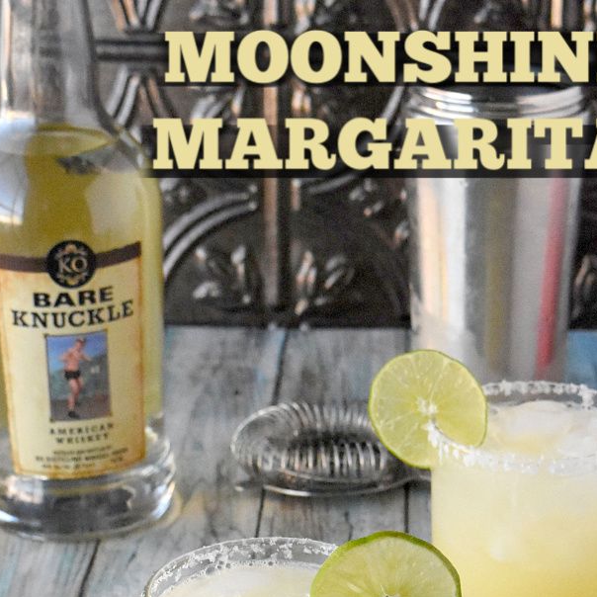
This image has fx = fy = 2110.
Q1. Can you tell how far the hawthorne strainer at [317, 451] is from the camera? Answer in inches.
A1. 40.5 in

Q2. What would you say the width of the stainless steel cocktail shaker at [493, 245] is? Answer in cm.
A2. 8.1 cm

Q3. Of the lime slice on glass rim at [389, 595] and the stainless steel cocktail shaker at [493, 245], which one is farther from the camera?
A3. The stainless steel cocktail shaker

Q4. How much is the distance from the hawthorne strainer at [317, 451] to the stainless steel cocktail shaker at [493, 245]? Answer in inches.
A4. 5.2 in

